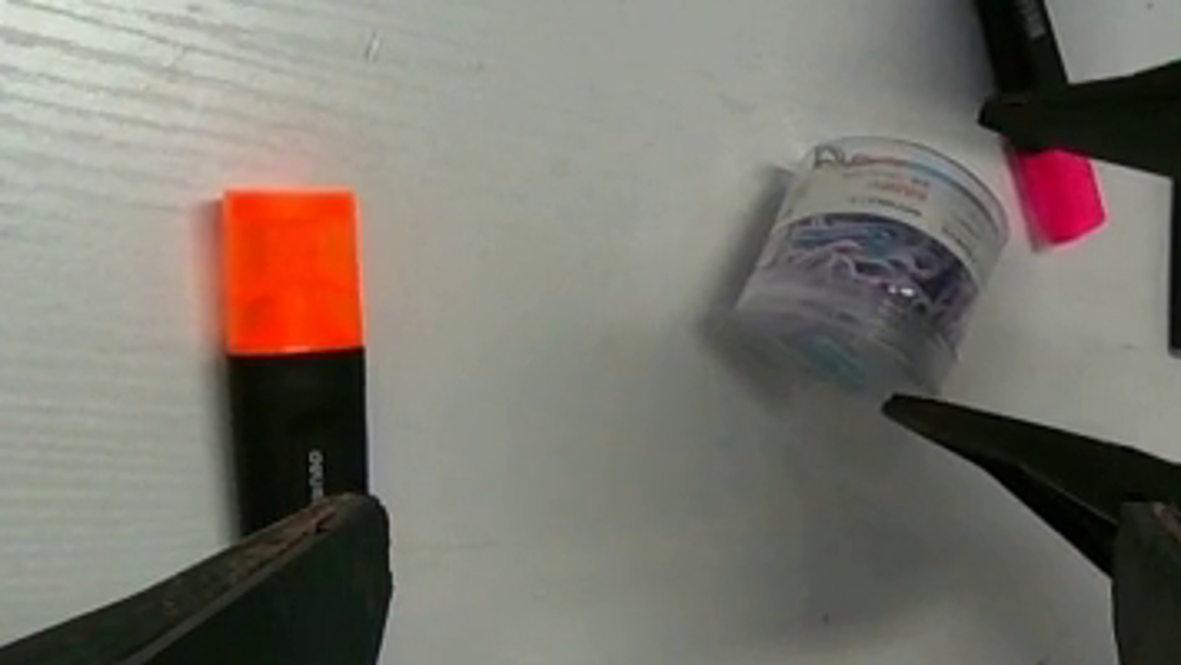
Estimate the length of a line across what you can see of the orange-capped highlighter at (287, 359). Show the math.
Physical span ≈ 2.6 cm
Opposite edges: (228, 363), (364, 355)
Span in pixels = √((364 - 228)² + (363 - 355)²) = 136 px
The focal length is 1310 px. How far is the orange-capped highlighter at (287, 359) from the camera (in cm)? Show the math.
Distance = focal length · physical span / span in pixels = 1310 · 2.6 / 136 = 25.0 cm
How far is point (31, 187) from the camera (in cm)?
23.9
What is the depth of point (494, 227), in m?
0.30
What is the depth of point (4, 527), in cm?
23.8
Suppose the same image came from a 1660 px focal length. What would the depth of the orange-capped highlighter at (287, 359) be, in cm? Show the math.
Distance = focal length · physical span / span in pixels = 1660 · 2.6 / 136 = 31.7 cm
